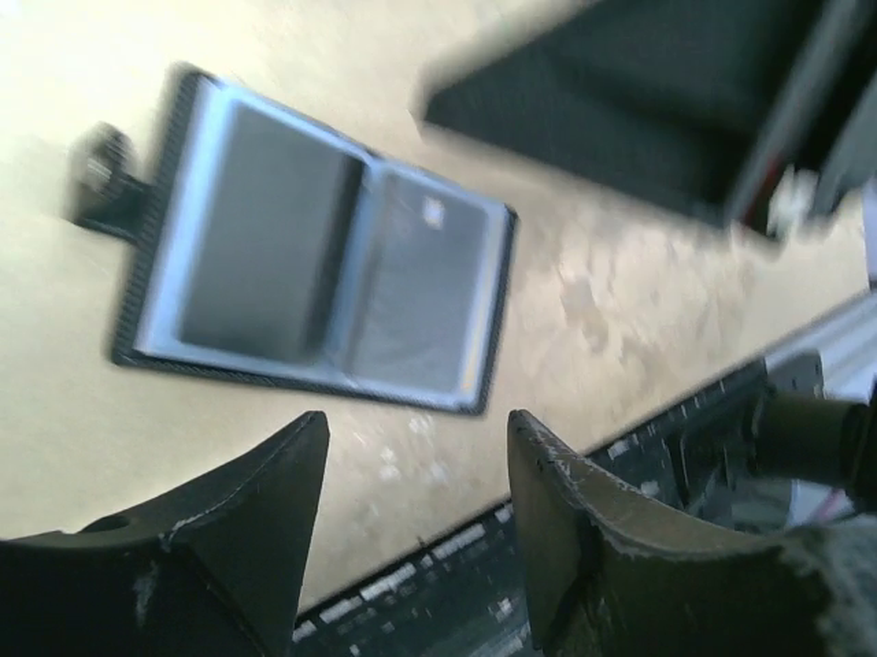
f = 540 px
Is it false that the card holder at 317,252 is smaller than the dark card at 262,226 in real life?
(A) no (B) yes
B
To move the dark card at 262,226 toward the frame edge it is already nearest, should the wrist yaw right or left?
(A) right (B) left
A
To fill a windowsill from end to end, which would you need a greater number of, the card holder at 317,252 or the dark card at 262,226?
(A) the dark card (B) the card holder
A
